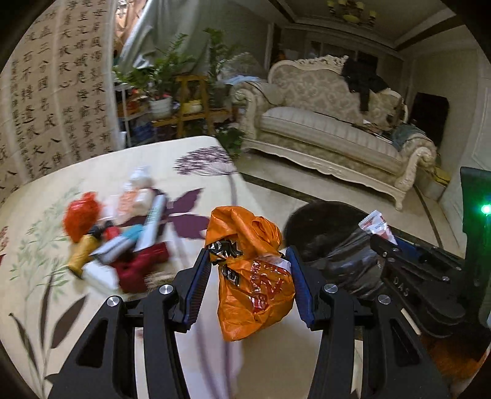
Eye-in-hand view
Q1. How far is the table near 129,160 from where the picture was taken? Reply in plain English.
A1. The table near 129,160 sits about 0.343 meters away.

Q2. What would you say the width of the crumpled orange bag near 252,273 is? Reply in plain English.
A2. I'd estimate 0.041 meters.

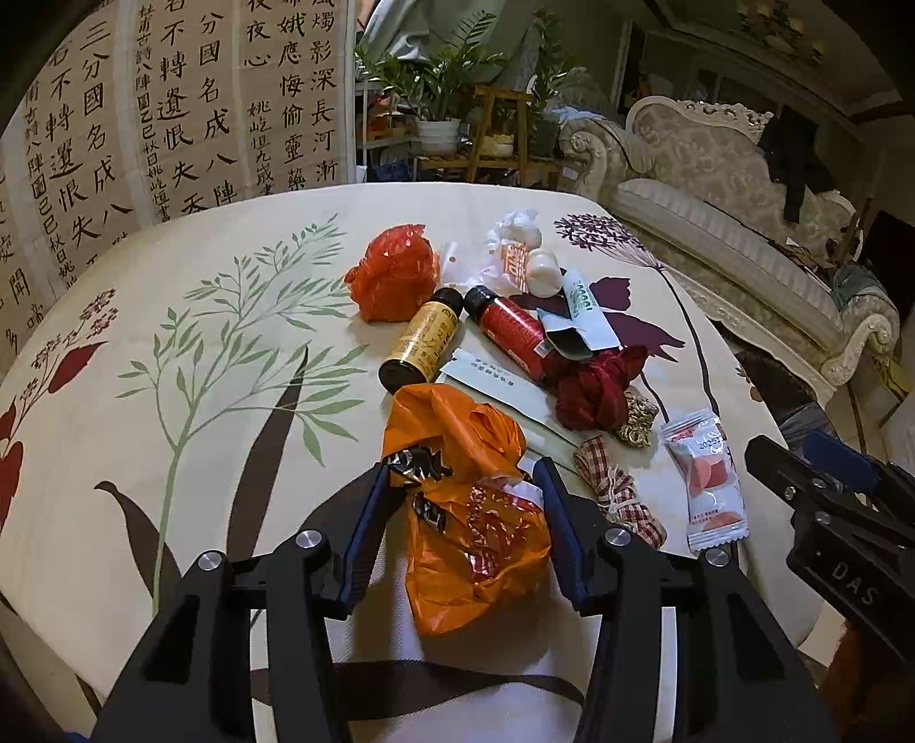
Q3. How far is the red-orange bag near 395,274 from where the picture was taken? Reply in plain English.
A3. The red-orange bag near 395,274 sits about 0.181 meters away.

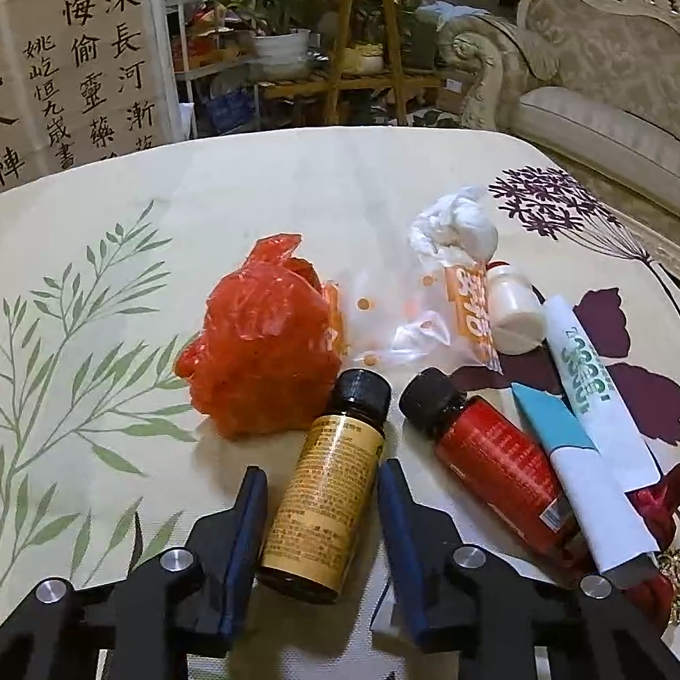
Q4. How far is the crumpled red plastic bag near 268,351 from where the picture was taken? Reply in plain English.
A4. The crumpled red plastic bag near 268,351 sits about 0.115 meters away.

